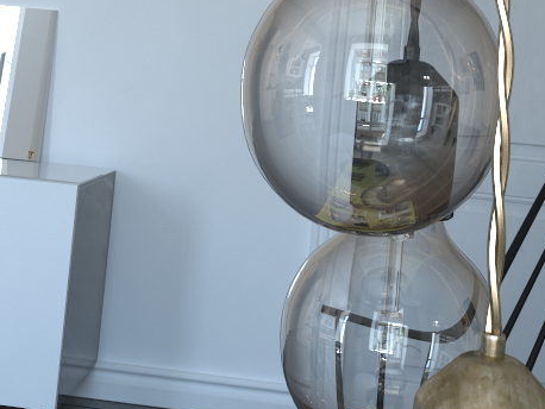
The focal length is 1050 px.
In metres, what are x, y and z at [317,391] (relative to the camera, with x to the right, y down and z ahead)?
(0.01, 0.06, 0.35)

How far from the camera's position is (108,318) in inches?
139

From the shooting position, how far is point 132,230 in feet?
11.5

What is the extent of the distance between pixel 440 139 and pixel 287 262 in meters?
3.23

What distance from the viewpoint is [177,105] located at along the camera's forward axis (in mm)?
3451

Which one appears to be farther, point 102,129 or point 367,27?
point 102,129

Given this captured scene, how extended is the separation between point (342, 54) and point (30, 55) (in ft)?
10.9

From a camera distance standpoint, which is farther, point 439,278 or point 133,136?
point 133,136

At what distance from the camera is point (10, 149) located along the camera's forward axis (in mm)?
3444

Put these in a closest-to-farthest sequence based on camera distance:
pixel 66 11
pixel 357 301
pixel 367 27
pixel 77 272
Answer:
pixel 367 27 < pixel 357 301 < pixel 66 11 < pixel 77 272

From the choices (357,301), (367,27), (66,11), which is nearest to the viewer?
(367,27)

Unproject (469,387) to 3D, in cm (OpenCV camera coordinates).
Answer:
(4, 4, 26)

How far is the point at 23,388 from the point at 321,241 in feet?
3.37

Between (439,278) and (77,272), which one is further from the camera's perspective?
(77,272)

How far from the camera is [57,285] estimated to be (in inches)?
116

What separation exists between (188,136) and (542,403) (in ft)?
10.6

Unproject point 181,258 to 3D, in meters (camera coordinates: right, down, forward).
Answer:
(-0.30, 0.17, 3.50)

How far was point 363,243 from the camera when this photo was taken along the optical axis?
36 cm

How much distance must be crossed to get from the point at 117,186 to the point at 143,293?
35 cm

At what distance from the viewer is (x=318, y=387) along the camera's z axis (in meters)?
0.35

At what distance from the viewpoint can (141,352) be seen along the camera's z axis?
354 centimetres

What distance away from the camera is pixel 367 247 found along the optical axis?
0.35 meters

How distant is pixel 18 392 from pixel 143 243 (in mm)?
695
